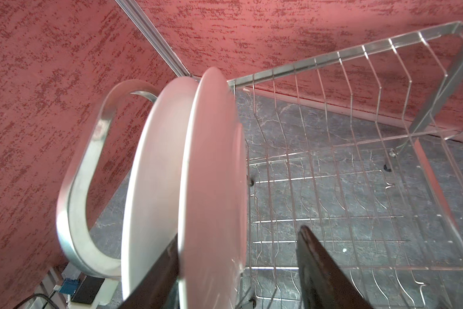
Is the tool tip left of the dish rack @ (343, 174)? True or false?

True.

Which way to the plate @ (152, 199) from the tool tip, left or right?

Left.

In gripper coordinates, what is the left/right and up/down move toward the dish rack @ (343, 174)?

Right 23.0 centimeters, down 20.7 centimeters.

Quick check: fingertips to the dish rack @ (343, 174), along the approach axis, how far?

30.4 centimeters.

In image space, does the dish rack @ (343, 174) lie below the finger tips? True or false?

False.

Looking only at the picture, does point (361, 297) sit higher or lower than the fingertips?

Lower.

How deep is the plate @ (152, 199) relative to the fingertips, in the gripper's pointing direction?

0.6 centimeters.

